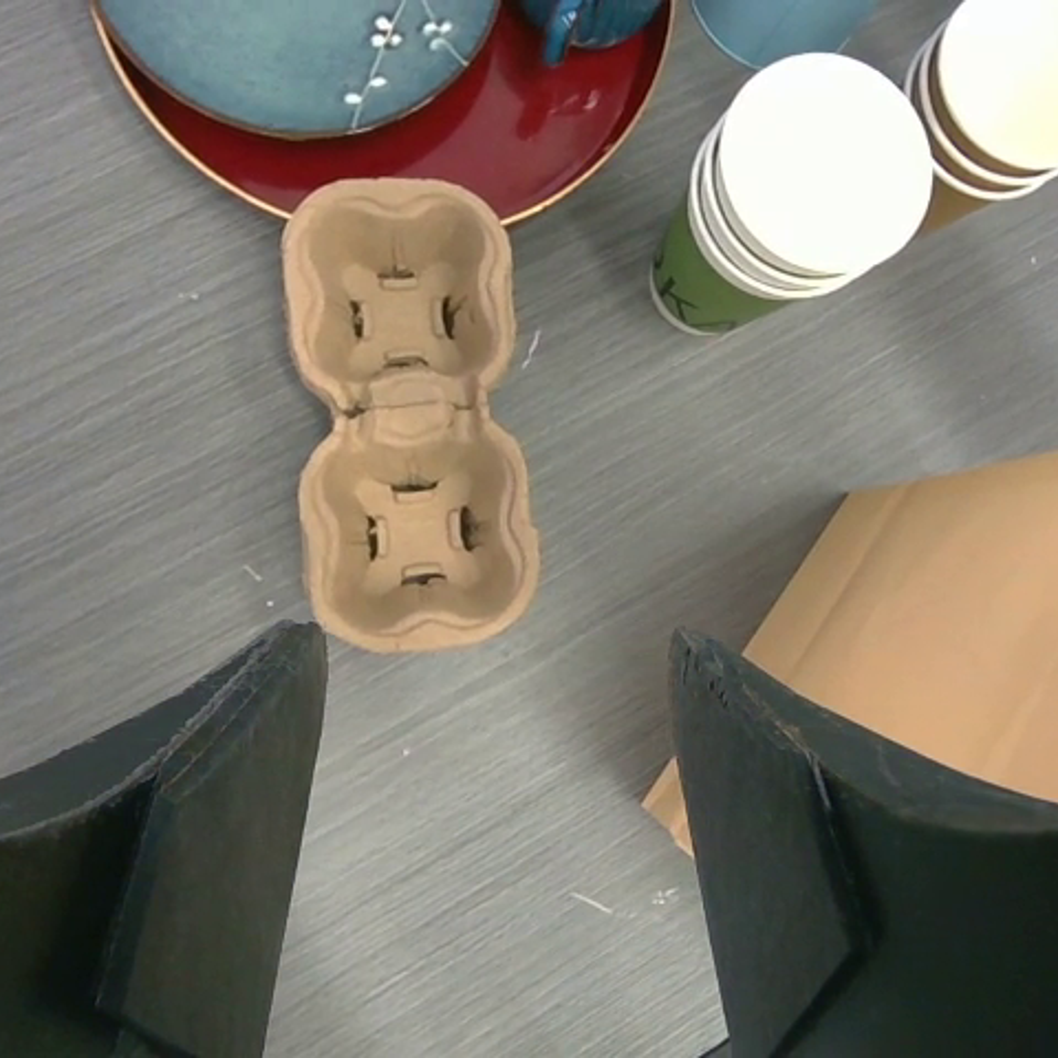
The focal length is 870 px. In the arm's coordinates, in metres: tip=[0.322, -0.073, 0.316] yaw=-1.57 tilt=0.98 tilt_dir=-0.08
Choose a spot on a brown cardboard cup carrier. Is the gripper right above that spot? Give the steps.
Brown cardboard cup carrier: at (402, 314)
Where the gripper would land: (434, 629)
Error right in the image ≈ -0.016 m
Error up in the image ≈ 0.157 m
Image right, in the arm's axes = (cos(yaw), sin(yaw)) = (cos(-1.57), sin(-1.57)) = (0.001, -1.000)
Image up, in the arm's axes = (-sin(yaw), cos(yaw)) = (1.000, 0.001)
Move = error right * image right + error up * image up = -0.016 * (0.001, -1.000) + 0.157 * (1.000, 0.001) = (0.157, 0.016) m
New position = tip + move = (0.322, -0.073) + (0.157, 0.016) = (0.479, -0.057) m
Distance to move = sqrt(0.157^2 + 0.016^2) = 0.158 m
Lined up (within 0.02 m)? 0.158 >= 0.02, so no
